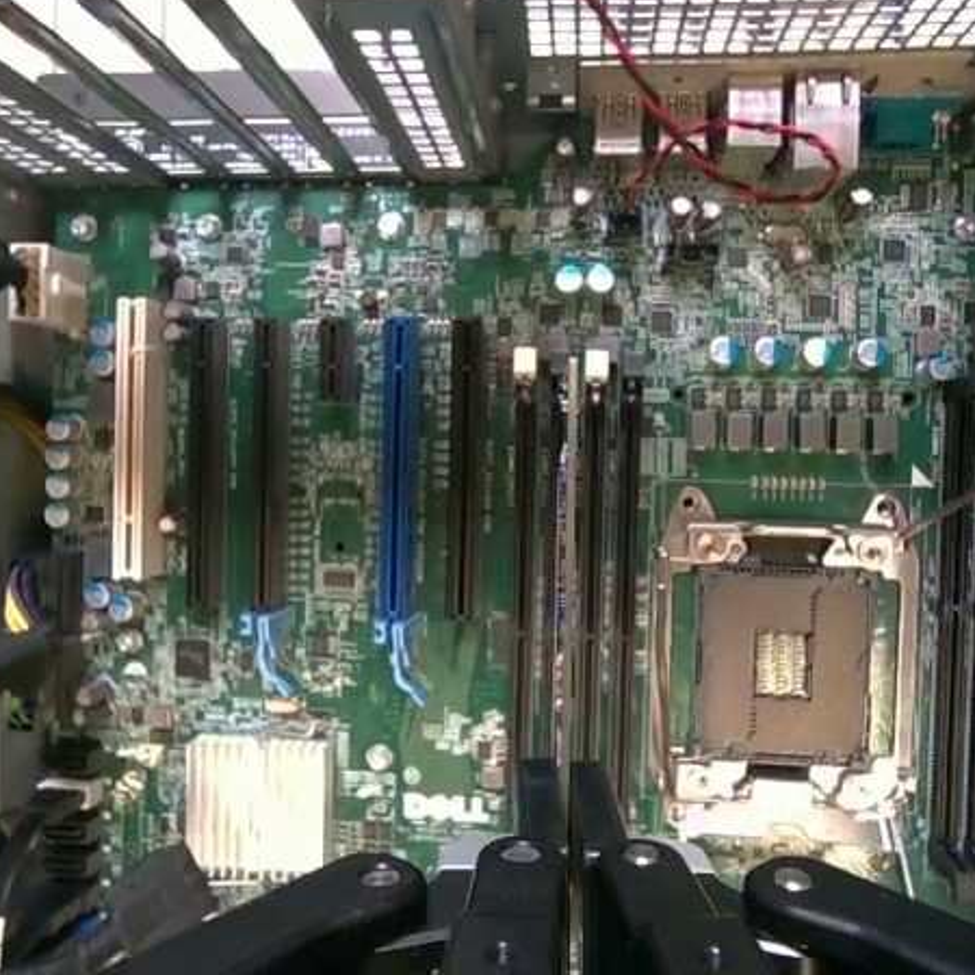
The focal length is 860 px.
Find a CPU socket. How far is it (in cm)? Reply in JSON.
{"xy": [783, 664], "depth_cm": 25.4}
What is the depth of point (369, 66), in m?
0.183
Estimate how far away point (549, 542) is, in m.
0.258
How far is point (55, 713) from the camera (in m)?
0.263
